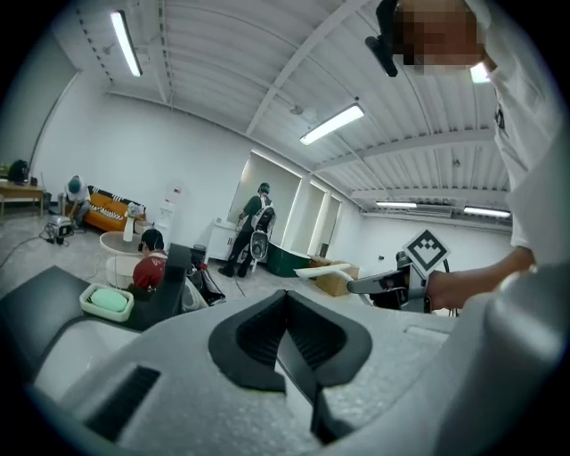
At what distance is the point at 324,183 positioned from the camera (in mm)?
4066

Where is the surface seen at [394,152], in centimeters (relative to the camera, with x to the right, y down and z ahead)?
(179.9, -116.8, 170.5)

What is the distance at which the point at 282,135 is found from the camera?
2.635 metres

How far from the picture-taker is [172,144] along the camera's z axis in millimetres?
2030

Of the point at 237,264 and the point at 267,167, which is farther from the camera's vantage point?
the point at 267,167

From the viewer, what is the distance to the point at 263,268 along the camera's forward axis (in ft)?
10.003

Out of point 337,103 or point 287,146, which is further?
point 287,146

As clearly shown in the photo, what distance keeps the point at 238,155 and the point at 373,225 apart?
492.8cm

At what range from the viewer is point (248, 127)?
8.325ft

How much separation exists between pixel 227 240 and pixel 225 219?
2.244ft

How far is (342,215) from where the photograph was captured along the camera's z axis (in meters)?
4.511

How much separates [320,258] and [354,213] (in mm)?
2468

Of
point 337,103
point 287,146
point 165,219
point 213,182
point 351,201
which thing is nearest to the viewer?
point 337,103

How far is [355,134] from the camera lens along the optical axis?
1.947 meters

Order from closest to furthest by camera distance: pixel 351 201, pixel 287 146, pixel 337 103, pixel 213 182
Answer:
pixel 337 103 < pixel 213 182 < pixel 287 146 < pixel 351 201

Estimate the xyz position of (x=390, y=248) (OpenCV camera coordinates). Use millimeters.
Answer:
(3539, 863, 3798)

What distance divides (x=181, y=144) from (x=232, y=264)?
2.638 meters

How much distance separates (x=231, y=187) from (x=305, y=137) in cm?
183.9

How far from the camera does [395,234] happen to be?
147.01 inches

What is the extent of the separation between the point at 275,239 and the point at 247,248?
1.136 meters

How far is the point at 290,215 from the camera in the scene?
12.024 feet

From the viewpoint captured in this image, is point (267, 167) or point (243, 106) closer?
point (243, 106)

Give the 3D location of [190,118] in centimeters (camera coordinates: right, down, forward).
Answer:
(-205.1, -228.1, 208.4)
